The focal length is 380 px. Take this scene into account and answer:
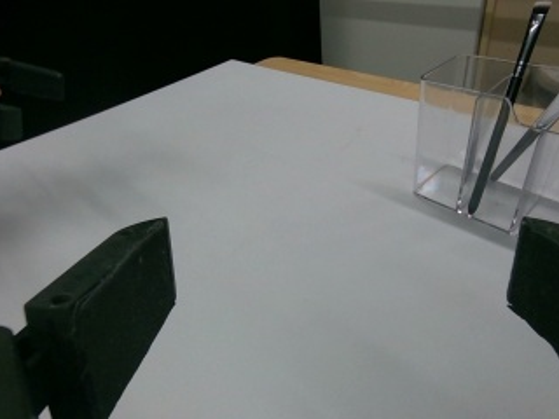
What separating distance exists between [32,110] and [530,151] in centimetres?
113.8

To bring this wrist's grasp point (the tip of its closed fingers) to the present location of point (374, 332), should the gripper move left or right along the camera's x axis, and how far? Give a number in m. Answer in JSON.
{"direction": "right", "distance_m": 0.040}

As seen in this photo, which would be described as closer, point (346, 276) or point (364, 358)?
point (364, 358)

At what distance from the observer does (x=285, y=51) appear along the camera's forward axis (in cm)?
161.5

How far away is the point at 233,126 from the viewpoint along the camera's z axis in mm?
476

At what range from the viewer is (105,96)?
116.0 centimetres

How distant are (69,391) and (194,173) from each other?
34.6 centimetres

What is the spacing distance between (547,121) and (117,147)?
1.442 feet

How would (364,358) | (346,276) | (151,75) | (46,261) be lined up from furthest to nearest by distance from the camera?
(151,75), (46,261), (346,276), (364,358)

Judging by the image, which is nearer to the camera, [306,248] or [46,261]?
[306,248]

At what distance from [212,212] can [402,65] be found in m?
1.466

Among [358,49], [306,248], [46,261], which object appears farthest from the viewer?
[358,49]

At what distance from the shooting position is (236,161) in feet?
1.330

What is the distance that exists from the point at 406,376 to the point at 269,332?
83mm

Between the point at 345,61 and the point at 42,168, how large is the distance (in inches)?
60.83

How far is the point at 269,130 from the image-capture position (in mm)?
452

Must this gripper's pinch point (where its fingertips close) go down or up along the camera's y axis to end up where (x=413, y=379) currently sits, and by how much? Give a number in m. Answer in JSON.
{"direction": "down", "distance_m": 0.084}

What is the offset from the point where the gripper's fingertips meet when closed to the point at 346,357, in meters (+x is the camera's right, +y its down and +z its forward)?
(0.022, 0.078, 0.103)

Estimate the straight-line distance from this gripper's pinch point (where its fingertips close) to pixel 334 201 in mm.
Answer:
218

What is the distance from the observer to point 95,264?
71 mm

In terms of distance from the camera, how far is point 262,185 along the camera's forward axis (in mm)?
363

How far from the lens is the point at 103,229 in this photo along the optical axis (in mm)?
346

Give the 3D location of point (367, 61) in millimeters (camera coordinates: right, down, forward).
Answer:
(393, -655, 1653)

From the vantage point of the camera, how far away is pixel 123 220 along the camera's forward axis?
1.159 feet

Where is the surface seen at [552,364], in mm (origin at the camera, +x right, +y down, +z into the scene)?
(145, 82, 190)

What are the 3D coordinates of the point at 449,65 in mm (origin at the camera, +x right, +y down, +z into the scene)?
(127, -108, 273)

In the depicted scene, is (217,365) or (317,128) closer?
(217,365)
